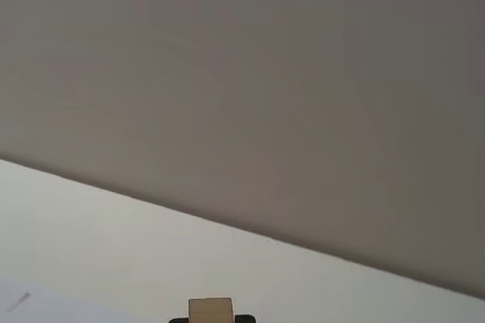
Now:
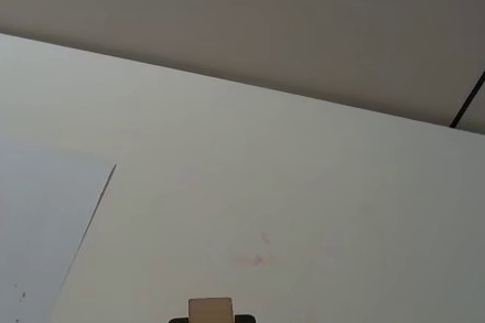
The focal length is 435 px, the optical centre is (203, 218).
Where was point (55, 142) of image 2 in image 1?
[132, 308]
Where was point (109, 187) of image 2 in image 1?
out of view
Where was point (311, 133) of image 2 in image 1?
[378, 314]
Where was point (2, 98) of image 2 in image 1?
[86, 256]
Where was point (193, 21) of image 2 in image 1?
[266, 193]
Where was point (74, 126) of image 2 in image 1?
[150, 291]
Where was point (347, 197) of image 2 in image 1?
out of view
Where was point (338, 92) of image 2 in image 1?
[402, 266]
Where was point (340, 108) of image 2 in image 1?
[404, 286]
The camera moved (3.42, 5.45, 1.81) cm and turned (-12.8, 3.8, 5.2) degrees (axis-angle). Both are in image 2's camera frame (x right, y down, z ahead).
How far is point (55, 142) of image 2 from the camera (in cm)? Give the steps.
In image 1: (132, 308)
Lens distortion: small
With the camera's turn undone = (132, 308) rotated by (12.8, -3.8, -5.2) degrees = (108, 217)
Parallax in y = 217 - 142 = 75 px
Pixels from centre = 217 - 218 = -1 px
Depth = (focal length * move down - pixels from centre * move ahead) / parallax = (435 * 5.45 - (-1) * 1.81) / 75 = (2370.75 - (-1.81)) / 75 = 2372.56 / 75 = 31.6 cm
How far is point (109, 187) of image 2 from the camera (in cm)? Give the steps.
In image 1: out of view, so can't triangulate
Estimated depth ≈ 29.1 cm
